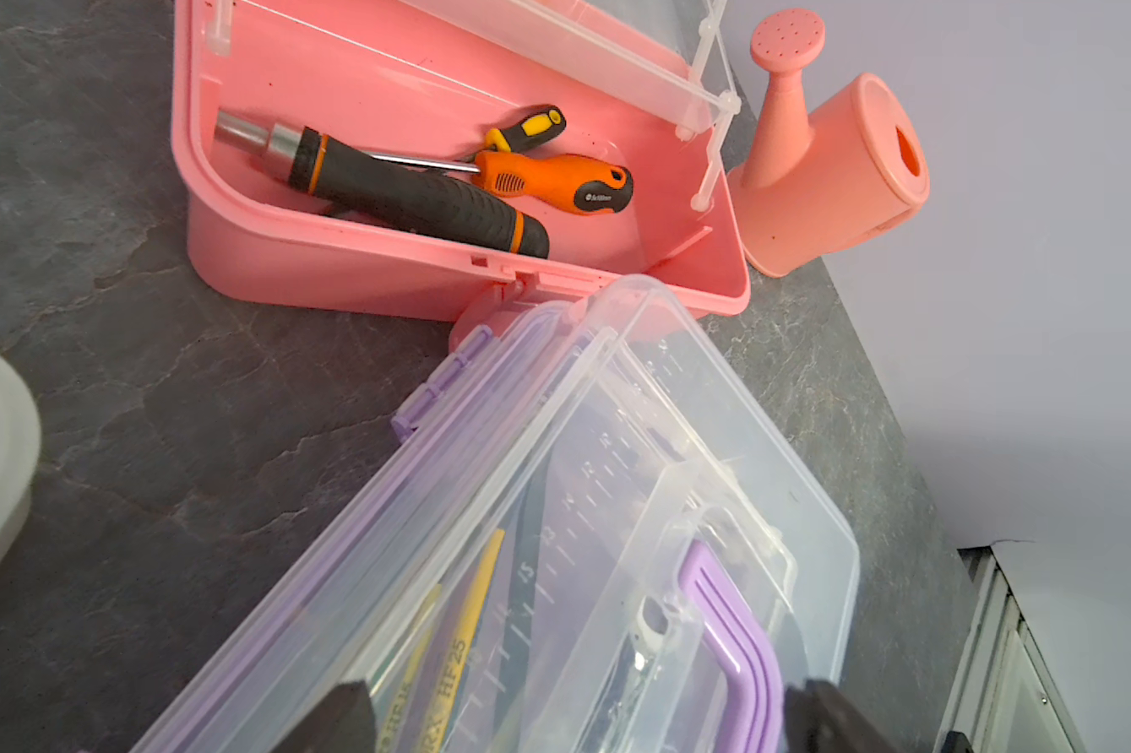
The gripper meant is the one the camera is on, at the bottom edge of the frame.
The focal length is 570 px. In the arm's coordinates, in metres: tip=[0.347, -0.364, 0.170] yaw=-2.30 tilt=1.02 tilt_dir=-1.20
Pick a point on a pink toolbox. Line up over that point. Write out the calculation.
Pink toolbox: at (340, 62)
Going straight down, the gripper lands at: (324, 678)
Error right in the image ≈ -0.034 m (measured in the arm's xy plane; from this camera angle, the point appears right of the landing spot)
Error up in the image ≈ 0.259 m
Image right, in the arm's axes = (cos(yaw), sin(yaw)) = (cos(-2.30), sin(-2.30)) = (-0.666, -0.746)
Image up, in the arm's axes = (-sin(yaw), cos(yaw)) = (0.746, -0.666)
Move = error right · image right + error up · image up = -0.034 · (-0.666, -0.746) + 0.259 · (0.746, -0.666) = (0.216, -0.147) m
Goal = tip + move = (0.347, -0.364) + (0.216, -0.147) = (0.563, -0.511) m
Distance to move = √(0.216² + (-0.147)²) = 0.261 m
Lined up before moving (within 0.02 m)? 0.261 ≥ 0.02, so no
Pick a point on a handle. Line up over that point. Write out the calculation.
Handle: at (425, 203)
Going straight down, the gripper lands at: (324, 678)
Error right in the image ≈ 0.007 m
Error up in the image ≈ 0.182 m
Image right, in the arm's axes = (cos(yaw), sin(yaw)) = (cos(-2.30), sin(-2.30)) = (-0.666, -0.746)
Image up, in the arm's axes = (-sin(yaw), cos(yaw)) = (0.746, -0.666)
Move = error right · image right + error up · image up = 0.007 · (-0.666, -0.746) + 0.182 · (0.746, -0.666) = (0.131, -0.126) m
Goal = tip + move = (0.347, -0.364) + (0.131, -0.126) = (0.478, -0.490) m
Distance to move = √(0.131² + (-0.126)²) = 0.182 m
Lined up before moving (within 0.02 m)? 0.182 ≥ 0.02, so no
